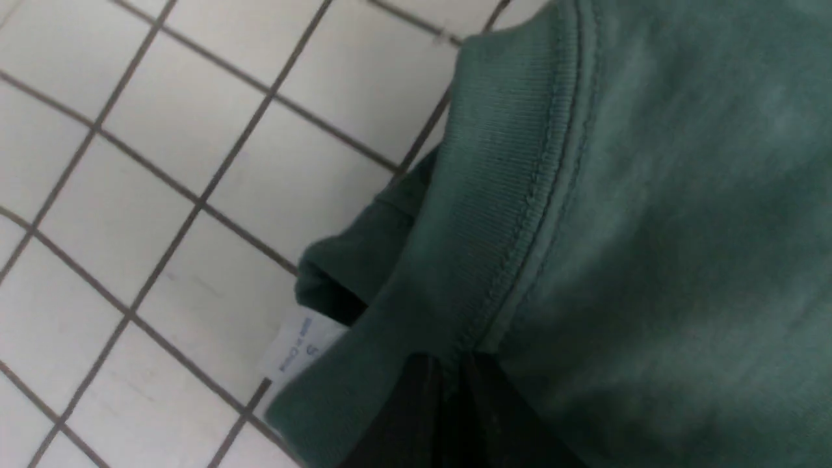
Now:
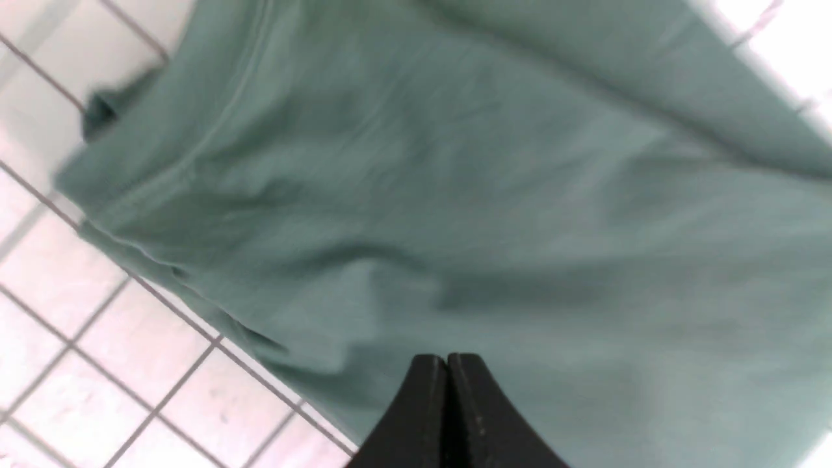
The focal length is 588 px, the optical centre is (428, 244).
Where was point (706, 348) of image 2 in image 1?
out of view
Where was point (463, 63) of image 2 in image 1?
out of view
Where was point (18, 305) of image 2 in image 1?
out of view
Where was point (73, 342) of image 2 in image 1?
out of view
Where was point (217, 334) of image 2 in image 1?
out of view
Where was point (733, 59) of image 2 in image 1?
out of view
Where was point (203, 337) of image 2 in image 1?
out of view
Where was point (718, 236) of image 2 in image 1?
out of view
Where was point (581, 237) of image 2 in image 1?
out of view
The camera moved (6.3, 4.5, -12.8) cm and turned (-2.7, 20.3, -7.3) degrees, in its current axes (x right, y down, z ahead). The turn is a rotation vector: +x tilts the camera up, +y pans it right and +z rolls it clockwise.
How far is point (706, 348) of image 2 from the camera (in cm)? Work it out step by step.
In image 1: out of view, so can't triangulate
Estimated depth ≈ 24.5 cm
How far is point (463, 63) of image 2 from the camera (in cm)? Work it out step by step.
In image 1: out of view, so can't triangulate
Estimated depth ≈ 24.1 cm
